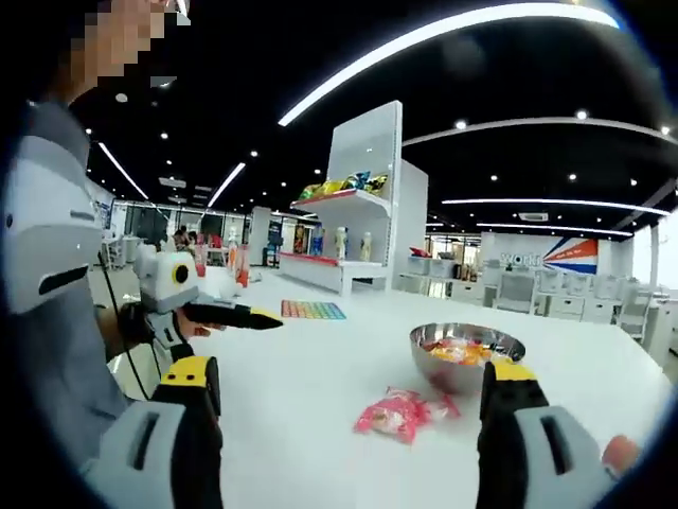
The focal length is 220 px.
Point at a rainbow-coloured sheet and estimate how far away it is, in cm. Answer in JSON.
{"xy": [290, 308], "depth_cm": 74.5}
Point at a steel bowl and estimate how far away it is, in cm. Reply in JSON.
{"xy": [458, 379], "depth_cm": 23.0}
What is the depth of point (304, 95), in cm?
192.1
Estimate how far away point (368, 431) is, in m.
0.209
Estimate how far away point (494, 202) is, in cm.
447.0
